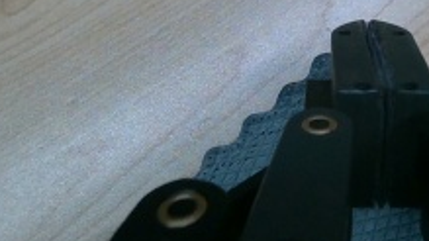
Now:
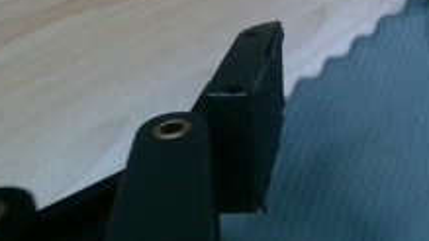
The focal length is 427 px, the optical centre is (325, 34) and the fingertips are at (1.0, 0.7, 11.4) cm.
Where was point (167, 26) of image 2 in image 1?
[32, 85]
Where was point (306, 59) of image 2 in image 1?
[218, 122]
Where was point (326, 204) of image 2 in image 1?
out of view
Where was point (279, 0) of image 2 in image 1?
[182, 40]
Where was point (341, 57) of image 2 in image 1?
[265, 113]
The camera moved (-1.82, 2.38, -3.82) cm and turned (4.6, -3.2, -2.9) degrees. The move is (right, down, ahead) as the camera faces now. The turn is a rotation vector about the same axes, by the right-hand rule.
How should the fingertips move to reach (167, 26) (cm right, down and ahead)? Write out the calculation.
In image 1: (32, 85)
Lens distortion: small
With the camera's turn undone = (32, 85) rotated by (-4.6, 3.2, 2.9) degrees = (60, 104)
Shift in x = 60 - 167 = -107 px
Pixels from centre = 60 - 325 = -265 px
Depth = (focal length × move right - pixels from centre × move ahead) / shift = (427 × (-1.82) - (-265) × (-3.82)) / (-107) = (-777.14 - 1012.3) / (-107) = -1789.44 / (-107) = 16.7 cm
Right of the camera = (x - centre x) × depth / focal length = (167 - 325) × 16.7 / 427 = -6.2 cm
Down from the camera = (y - centre y) × depth / focal length = (26 - 34) × 16.7 / 427 = -0.3 cm
Offset = (right, down, depth) - fingertips = (-6.2, -0.3, 16.7) - (1.0, 0.7, 11.4) = (-7.2, -1.0, 5.3) cm
Between the fingers? no
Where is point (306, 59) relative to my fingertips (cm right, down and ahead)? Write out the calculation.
In image 1: (218, 122)
Lens distortion: small
With the camera's turn undone = (218, 122) rotated by (-4.6, 3.2, 2.9) degrees = (236, 152)
Shift in y = 152 - 59 = 93 px
Pixels from centre = 152 - 34 = 118 px
Depth = (focal length × move down - pixels from centre × move ahead) / shift = (427 × 2.38 - 118 × (-3.82)) / 93 = (1016.26 - (-450.76)) / 93 = 1467.02 / 93 = 15.8 cm
Right of the camera = (x - centre x) × depth / focal length = (306 - 325) × 15.8 / 427 = -0.7 cm
Down from the camera = (y - centre y) × depth / focal length = (59 - 34) × 15.8 / 427 = 0.9 cm
Offset = (right, down, depth) - fingertips = (-0.7, 0.9, 15.8) - (1.0, 0.7, 11.4) = (-1.7, 0.2, 4.4) cm
Between the fingers? no
